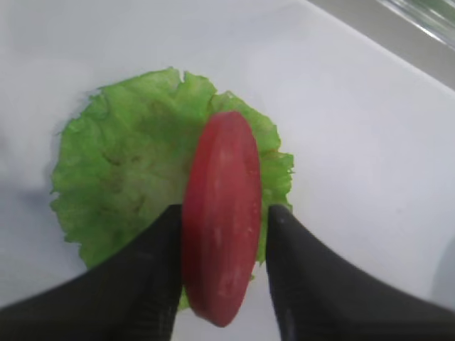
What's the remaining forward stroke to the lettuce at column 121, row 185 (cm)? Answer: 5.0 centimetres.
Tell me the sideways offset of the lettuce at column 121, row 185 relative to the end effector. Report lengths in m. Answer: 0.052 metres to the left.
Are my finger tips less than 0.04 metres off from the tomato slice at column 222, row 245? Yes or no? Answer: Yes.
